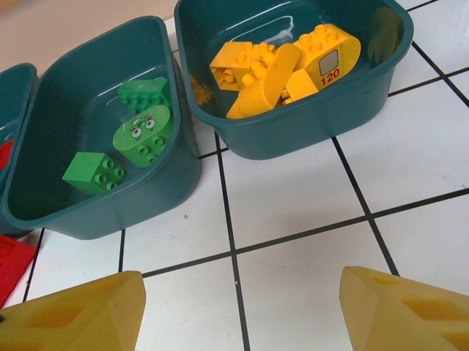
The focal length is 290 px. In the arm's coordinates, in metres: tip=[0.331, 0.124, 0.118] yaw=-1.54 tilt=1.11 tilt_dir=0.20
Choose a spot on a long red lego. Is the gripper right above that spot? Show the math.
Long red lego: pixel (17, 255)
Going straight down, the gripper lands at: (298, 331)
Gap right in the picture ~ -0.244 m
Gap up in the picture ~ 0.072 m
Picture right, in the arm's axes = (cos(yaw), sin(yaw)) = (cos(-1.54), sin(-1.54)) = (0.031, -1.000)
Picture up, in the arm's axes = (-sin(yaw), cos(yaw)) = (1.000, 0.031)
Move = gap right * picture right + gap up * picture up = -0.244 * (0.031, -1.000) + 0.072 * (1.000, 0.031) = (0.064, 0.246) m
Target = tip + move = (0.331, 0.124) + (0.064, 0.246) = (0.395, 0.370) m
Length of the move = sqrt(0.064**2 + 0.246**2) = 0.254 m
Lined up (within 0.02 m)? 0.254 >= 0.02, so no
